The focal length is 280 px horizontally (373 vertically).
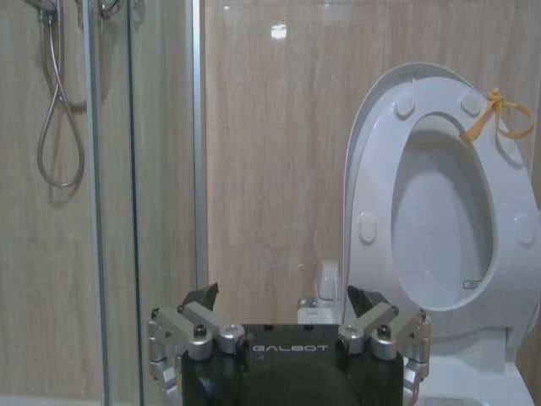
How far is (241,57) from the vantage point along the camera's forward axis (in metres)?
0.898

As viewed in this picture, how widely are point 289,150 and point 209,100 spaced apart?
0.298m

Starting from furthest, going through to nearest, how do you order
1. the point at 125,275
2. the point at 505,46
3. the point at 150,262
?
the point at 505,46
the point at 150,262
the point at 125,275

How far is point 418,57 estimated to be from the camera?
0.833 metres

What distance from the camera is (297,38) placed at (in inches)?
34.70

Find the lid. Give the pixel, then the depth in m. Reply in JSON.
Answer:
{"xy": [439, 220], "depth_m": 0.621}

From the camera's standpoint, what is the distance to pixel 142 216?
55.1cm

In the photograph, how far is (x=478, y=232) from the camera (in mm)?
591

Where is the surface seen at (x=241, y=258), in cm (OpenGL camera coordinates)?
(-10.8, -12.9, -93.1)

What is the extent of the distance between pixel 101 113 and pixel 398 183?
0.615 metres

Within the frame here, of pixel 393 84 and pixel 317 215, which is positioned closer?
pixel 393 84

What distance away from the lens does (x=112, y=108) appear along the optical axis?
510 millimetres

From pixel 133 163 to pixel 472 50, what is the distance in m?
0.936

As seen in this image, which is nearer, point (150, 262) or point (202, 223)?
point (150, 262)

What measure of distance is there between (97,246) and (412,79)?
27.02 inches

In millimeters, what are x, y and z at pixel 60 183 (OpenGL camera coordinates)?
(-757, 66, -970)

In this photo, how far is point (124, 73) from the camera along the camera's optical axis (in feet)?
1.738

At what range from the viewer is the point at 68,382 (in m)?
1.003
